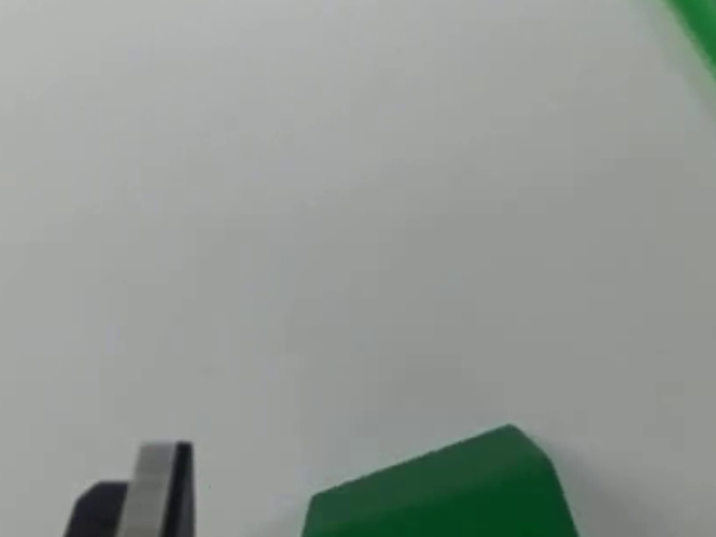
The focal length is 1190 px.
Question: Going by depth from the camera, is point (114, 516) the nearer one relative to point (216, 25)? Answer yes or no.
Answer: Yes

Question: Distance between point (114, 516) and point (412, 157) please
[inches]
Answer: Close to 5.8 inches.

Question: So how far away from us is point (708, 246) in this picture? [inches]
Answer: 10.6 inches from the camera.

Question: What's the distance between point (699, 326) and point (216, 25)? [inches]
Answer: Around 5.0 inches, point to point.

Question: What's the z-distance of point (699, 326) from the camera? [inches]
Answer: Depth: 10.6 inches.

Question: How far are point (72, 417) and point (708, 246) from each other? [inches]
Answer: My estimate is 5.8 inches.

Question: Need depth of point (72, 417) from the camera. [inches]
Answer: The camera is 10.6 inches from point (72, 417).

